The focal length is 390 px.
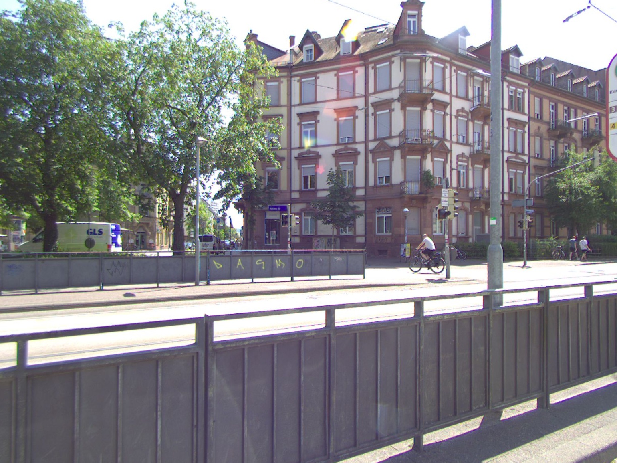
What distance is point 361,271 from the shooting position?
56.4ft

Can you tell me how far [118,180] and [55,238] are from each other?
197 inches

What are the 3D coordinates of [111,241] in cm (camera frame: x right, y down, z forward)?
(-1208, 56, 2391)

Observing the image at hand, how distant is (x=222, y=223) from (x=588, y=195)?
97.6 feet

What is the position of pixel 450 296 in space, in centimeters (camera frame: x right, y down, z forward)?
(360, 159, 1013)

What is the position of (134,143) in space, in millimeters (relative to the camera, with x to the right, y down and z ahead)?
(-8440, -4103, 18912)

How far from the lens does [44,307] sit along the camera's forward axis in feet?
26.1

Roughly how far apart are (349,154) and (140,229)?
146 ft

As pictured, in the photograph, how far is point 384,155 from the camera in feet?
102

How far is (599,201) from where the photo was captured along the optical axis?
1302 inches

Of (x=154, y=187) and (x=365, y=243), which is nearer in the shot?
(x=154, y=187)

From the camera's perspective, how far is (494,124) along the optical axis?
3199mm

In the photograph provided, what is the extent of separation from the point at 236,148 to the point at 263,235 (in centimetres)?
1848

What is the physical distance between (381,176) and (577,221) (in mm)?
16839

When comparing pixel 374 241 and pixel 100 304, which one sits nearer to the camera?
pixel 100 304

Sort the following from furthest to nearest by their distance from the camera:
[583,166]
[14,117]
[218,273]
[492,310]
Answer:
1. [583,166]
2. [14,117]
3. [218,273]
4. [492,310]

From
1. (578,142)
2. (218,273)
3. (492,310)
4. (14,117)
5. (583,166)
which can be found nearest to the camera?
(492,310)

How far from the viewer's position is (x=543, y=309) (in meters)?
8.42

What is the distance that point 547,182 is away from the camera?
3701 cm

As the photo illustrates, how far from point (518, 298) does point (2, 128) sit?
2009 cm

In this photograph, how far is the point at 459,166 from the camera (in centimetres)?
3323

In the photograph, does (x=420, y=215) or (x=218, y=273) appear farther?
(x=420, y=215)

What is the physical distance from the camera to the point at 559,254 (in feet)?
104
